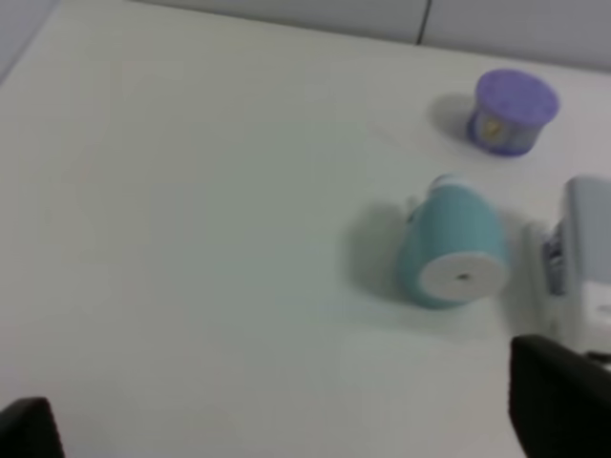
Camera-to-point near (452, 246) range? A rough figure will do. Approximately 15 inches
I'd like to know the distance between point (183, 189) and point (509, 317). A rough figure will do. Approximately 11 inches
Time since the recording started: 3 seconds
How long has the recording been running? It has been running for 3 seconds.
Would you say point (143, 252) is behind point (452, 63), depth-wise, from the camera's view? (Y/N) N
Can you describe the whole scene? A pale, mostly empty surface fills the view, with a few objects grouped on the right side. There is a purple round object, a teal rounded object with a white end, and a grey and white object partly cut off by the edge. Dark shapes, probably parts of the gripper, show in the two bottom corners.
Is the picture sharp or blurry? The picture is somewhat blurry, with soft edges throughout.
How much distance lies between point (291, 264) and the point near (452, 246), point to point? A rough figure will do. Approximately 5 inches
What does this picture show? It shows a few small objects, including a teal rounded one and a purple one, on a pale surface.
